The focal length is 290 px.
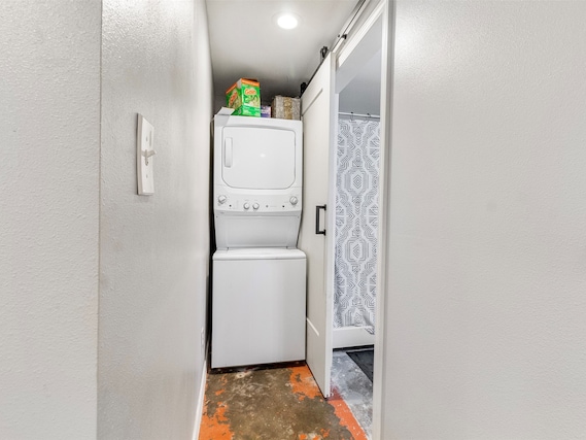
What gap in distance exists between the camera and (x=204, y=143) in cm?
182

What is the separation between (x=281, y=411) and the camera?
170 centimetres

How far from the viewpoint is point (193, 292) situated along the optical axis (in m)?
1.35

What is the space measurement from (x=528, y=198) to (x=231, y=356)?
2.06m

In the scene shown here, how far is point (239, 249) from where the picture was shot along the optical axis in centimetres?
237

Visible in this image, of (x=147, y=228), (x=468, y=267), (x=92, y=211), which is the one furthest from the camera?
(x=468, y=267)

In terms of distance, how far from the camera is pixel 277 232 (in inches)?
95.2

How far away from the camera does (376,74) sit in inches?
82.7

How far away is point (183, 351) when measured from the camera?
3.52 ft

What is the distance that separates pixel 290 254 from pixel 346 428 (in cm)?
112

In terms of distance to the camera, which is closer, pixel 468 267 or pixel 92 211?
pixel 92 211

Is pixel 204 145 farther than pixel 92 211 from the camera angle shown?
Yes

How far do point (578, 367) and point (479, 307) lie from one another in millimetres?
216

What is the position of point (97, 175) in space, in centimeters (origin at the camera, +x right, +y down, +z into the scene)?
(-24, -5, 37)

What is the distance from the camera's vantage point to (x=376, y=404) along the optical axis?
3.94 feet

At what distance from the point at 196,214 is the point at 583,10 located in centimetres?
141

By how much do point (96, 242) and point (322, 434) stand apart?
1.63m

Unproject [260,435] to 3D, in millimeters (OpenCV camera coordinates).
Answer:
(-167, 1113, 1529)

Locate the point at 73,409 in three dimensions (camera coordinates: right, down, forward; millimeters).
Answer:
(-267, 231, 372)

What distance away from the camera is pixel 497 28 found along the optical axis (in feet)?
2.15

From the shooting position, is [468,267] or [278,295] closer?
[468,267]

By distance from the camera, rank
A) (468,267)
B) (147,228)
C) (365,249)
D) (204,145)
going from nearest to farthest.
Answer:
(147,228) → (468,267) → (204,145) → (365,249)

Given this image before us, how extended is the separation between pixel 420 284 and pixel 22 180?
0.96 metres
